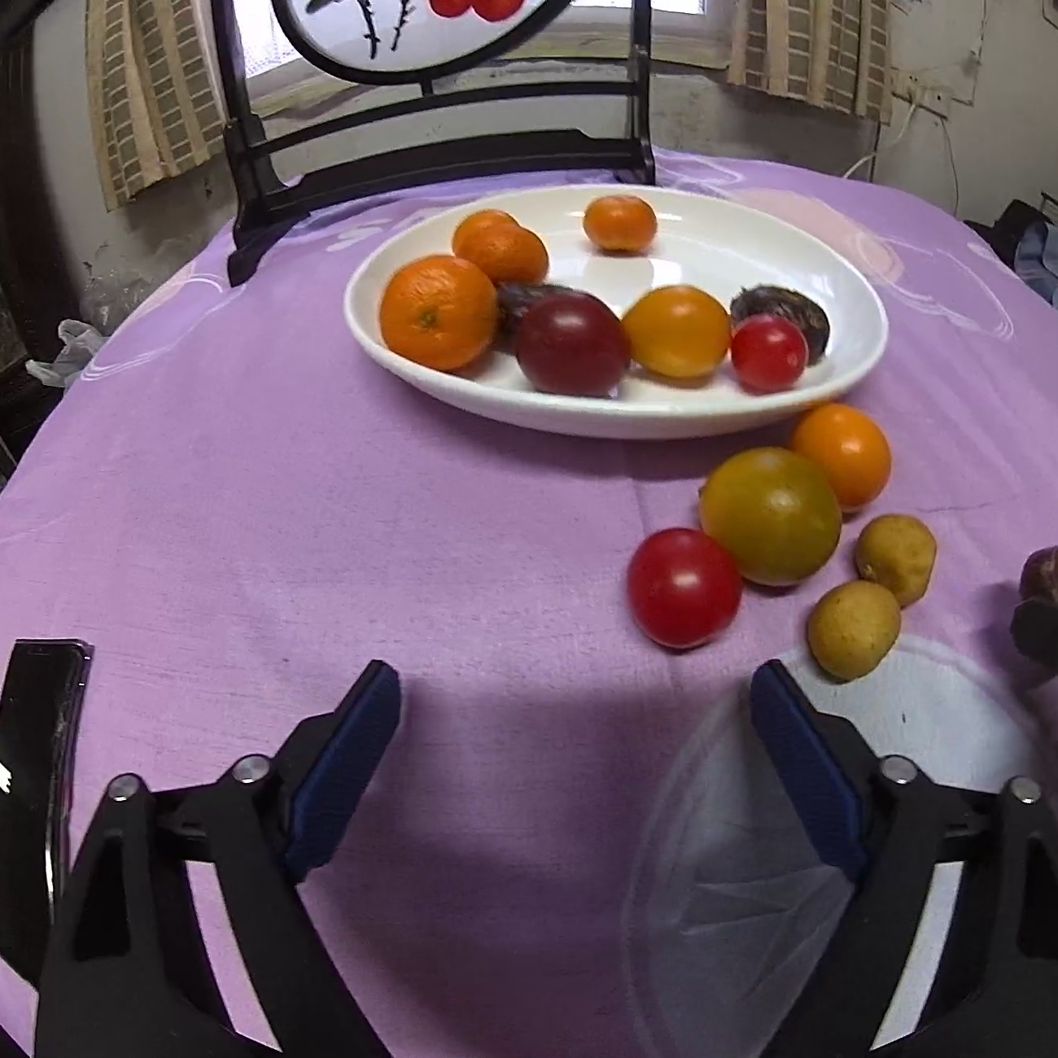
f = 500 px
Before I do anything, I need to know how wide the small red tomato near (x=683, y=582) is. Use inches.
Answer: 1.1 in
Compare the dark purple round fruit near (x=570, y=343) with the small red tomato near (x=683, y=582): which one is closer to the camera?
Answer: the small red tomato
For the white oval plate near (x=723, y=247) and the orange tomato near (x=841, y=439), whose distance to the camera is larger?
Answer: the white oval plate
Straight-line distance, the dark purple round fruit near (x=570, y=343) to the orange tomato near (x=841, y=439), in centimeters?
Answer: 9.1 cm
